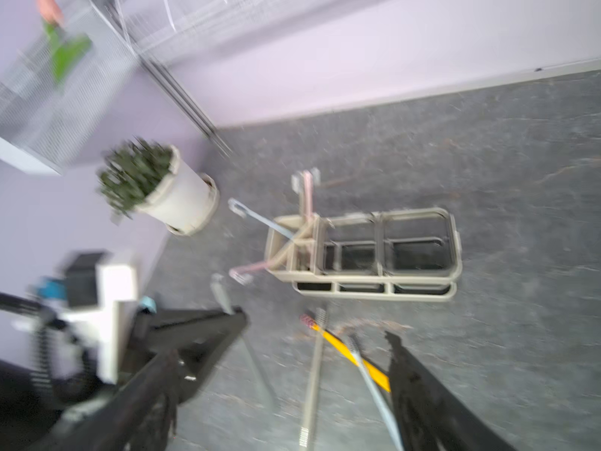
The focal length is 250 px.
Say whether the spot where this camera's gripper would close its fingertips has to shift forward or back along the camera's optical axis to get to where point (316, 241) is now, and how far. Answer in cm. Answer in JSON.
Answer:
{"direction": "forward", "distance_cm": 23.9}

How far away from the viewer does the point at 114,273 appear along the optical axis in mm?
163

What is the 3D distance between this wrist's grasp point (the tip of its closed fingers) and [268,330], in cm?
35.3

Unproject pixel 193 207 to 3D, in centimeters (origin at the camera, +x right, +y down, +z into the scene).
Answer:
(-25.0, -4.0, 56.8)

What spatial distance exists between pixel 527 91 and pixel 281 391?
0.590 m

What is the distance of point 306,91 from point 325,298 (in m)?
0.438

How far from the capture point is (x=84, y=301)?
0.533ft

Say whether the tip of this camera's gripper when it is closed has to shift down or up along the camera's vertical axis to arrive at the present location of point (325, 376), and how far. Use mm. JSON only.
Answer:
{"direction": "down", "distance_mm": 151}

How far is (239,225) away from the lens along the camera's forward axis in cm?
55.4

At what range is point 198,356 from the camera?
0.704ft

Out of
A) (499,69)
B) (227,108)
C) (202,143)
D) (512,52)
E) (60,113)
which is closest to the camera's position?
(60,113)

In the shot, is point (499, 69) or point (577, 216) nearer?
point (577, 216)

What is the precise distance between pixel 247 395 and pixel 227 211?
1.152ft

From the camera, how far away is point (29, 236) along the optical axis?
45.3 cm

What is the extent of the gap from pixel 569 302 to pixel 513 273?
52 millimetres

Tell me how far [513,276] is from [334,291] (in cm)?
22.3

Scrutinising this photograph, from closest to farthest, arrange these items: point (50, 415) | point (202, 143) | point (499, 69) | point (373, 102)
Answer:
point (50, 415), point (499, 69), point (373, 102), point (202, 143)

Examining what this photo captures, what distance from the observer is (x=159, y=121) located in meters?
0.658

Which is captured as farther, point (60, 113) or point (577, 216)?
point (60, 113)

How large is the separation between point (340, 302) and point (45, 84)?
0.593 metres

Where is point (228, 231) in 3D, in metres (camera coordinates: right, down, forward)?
(-0.162, 0.012, 0.560)

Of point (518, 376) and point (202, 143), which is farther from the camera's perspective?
point (202, 143)

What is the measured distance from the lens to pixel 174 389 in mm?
91

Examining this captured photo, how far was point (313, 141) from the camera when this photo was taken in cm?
57.6

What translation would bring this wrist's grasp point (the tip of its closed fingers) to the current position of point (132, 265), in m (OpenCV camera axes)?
(-0.112, -0.022, 0.073)

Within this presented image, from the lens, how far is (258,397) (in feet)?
1.273

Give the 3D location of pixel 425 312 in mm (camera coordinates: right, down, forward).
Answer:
(166, 108, 356)
